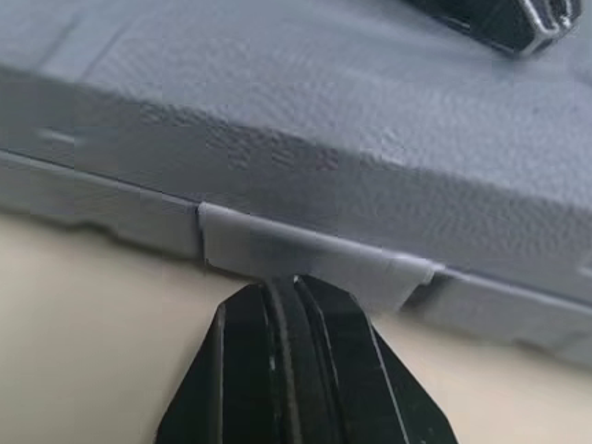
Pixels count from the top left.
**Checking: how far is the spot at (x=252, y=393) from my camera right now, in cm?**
The spot at (x=252, y=393) sits 6.1 centimetres from the camera.

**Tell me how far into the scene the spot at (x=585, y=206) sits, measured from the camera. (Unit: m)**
Relative to the camera, the spot at (x=585, y=206) sits at a depth of 0.075 metres.

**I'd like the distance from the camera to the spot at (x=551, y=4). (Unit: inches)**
The spot at (x=551, y=4) is at a depth of 3.2 inches.

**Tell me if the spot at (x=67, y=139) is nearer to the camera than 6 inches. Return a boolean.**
true

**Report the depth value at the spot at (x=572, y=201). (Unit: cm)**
The camera is separated from the spot at (x=572, y=201) by 7.5 centimetres.

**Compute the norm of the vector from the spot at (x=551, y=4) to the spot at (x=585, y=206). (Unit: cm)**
The Euclidean distance from the spot at (x=551, y=4) to the spot at (x=585, y=206) measures 3.0 centimetres.

